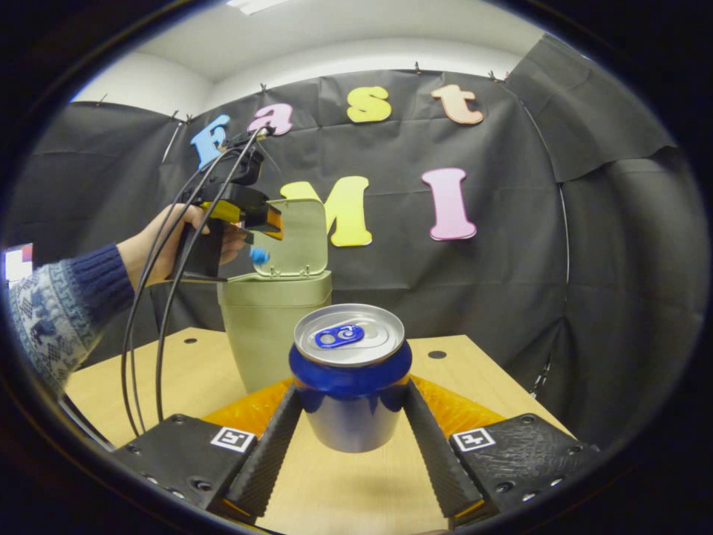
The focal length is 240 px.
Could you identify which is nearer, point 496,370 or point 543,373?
point 496,370

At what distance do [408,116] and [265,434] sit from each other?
1.094m

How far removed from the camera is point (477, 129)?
2.297 feet

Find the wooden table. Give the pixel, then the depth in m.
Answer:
[205,371], 0.488 m

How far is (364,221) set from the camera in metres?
0.843

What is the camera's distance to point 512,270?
71.8cm

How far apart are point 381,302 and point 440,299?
0.213 metres

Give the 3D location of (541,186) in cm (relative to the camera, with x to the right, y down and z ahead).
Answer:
(71.7, -36.7, 65.0)

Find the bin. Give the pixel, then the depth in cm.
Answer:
(274, 312), 37.0 cm

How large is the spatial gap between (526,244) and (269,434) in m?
0.923

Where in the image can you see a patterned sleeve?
(56, 312)

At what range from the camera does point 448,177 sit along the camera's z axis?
2.465ft

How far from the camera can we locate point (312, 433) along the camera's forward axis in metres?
0.312

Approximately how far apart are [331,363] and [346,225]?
79.5cm

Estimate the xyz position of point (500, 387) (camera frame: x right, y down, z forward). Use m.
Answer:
(0.321, 0.298, 0.387)

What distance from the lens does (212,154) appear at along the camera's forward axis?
87.8 centimetres

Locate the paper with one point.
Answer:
(259, 255)

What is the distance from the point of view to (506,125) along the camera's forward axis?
0.654 metres

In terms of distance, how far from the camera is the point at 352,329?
4.35 inches

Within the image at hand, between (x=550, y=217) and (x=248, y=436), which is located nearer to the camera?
(x=248, y=436)

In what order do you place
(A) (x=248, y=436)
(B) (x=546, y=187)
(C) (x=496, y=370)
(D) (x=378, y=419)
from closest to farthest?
(A) (x=248, y=436) → (D) (x=378, y=419) → (C) (x=496, y=370) → (B) (x=546, y=187)
